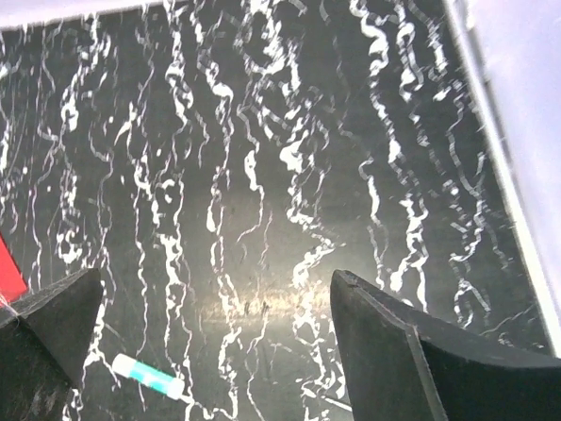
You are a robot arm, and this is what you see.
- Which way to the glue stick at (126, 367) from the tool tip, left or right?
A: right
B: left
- B
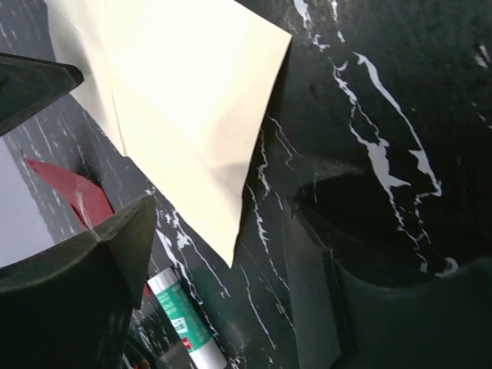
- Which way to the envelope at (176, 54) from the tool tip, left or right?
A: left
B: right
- A
